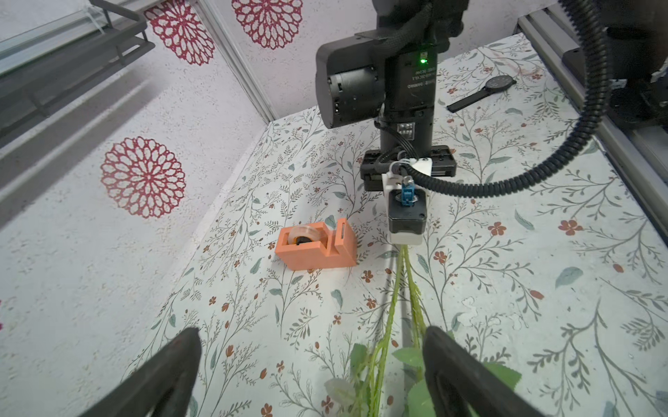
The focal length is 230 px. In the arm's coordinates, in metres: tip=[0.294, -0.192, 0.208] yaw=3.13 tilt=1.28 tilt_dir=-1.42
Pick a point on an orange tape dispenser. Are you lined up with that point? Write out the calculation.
Orange tape dispenser: pixel (316, 245)
Where the gripper would land if lowered vertically: (411, 399)
Offset right in the picture ≈ -0.079 m
Offset up in the picture ≈ 0.161 m
Picture right, in the arm's axes = (cos(yaw), sin(yaw)) = (cos(3.13), sin(3.13)) = (-1.000, 0.012)
Picture up, in the arm's axes = (-sin(yaw), cos(yaw)) = (-0.012, -1.000)
Move = offset right × picture right + offset up × picture up = -0.079 × (-1.000, 0.012) + 0.161 × (-0.012, -1.000) = (0.077, -0.162) m
New position = tip + move = (0.294, -0.192) + (0.077, -0.162) = (0.371, -0.354) m
Length of the move = √(0.077² + (-0.162)²) = 0.179 m
Lined up (within 0.02 m)? 0.179 ≥ 0.02, so no
